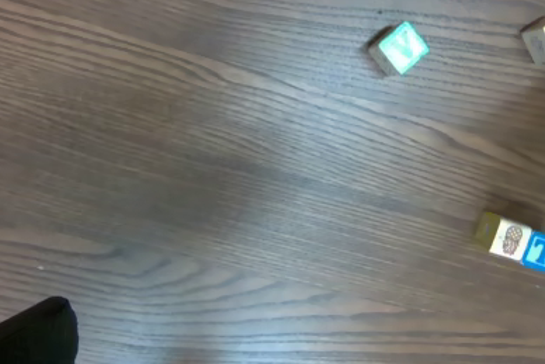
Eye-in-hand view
how much further forward from the jaw tips to the green block
(Use 'can't see it' if it's out of view.) 27.3 cm
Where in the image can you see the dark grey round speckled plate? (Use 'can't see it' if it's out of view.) can't see it
